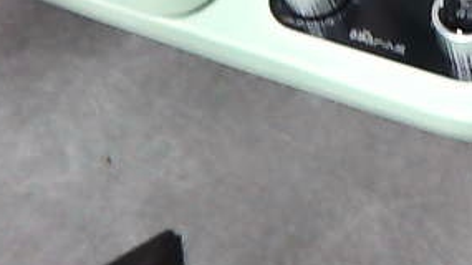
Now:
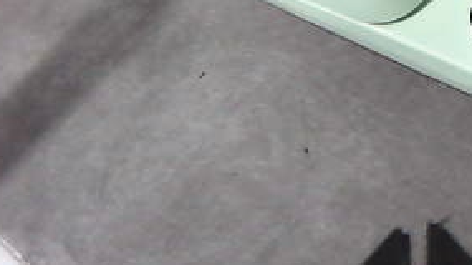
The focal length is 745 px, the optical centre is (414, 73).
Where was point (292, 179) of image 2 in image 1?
[95, 192]
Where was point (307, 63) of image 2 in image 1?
[104, 66]
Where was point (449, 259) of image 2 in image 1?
on the gripper
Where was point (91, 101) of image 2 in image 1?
out of view
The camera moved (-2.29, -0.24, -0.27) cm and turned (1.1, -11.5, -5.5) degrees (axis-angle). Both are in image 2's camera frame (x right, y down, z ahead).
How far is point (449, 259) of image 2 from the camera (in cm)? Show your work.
Same point in image 1: it moves with the camera, so can't triangulate
Depth by eye ≈ 10.8 cm
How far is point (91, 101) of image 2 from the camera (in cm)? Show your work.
Same point in image 1: out of view, so can't triangulate
Depth by eye ≈ 52.2 cm
